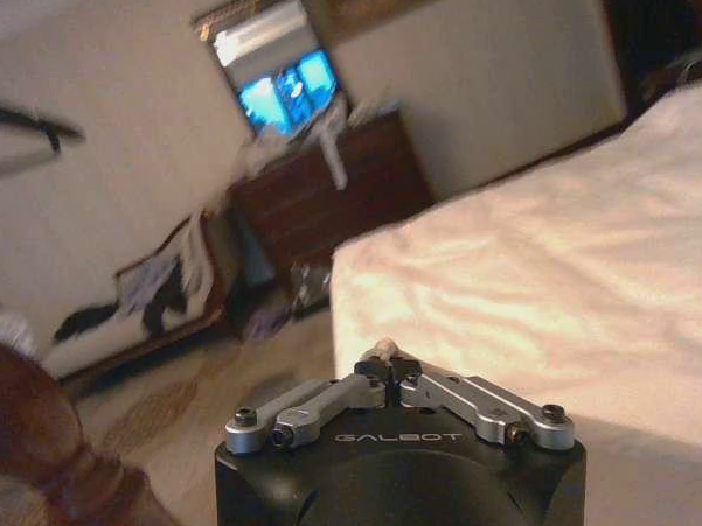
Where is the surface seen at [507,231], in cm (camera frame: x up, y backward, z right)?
(7.8, -112.9, 38.6)

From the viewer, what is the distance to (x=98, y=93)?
3.13m

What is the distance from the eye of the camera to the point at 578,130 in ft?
11.09

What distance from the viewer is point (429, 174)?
11.253 ft

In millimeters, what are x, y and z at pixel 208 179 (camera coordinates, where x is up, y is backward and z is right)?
(611, -3355, -1037)

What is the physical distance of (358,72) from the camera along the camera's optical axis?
317.7 centimetres

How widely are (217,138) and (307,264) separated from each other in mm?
1124

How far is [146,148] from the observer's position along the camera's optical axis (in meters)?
3.26

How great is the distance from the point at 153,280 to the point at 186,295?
0.48m

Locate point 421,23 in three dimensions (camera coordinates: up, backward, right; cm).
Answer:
(162.6, -309.8, 47.4)

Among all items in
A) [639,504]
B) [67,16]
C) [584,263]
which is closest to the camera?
[639,504]

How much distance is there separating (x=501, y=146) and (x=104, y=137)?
2.85 m

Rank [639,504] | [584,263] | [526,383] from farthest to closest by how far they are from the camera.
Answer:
[584,263] → [526,383] → [639,504]

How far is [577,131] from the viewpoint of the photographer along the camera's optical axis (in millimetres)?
3384

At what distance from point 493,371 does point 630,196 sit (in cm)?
63.3

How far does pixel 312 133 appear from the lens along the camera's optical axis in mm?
2858

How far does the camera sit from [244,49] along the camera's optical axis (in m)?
3.05

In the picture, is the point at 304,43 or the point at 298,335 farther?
the point at 304,43

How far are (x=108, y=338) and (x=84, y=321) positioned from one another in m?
0.73

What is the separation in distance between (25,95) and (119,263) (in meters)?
1.28

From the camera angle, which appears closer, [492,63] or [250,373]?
[250,373]

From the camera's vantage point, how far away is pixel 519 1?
10.105ft

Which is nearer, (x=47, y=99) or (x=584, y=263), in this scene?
(x=584, y=263)
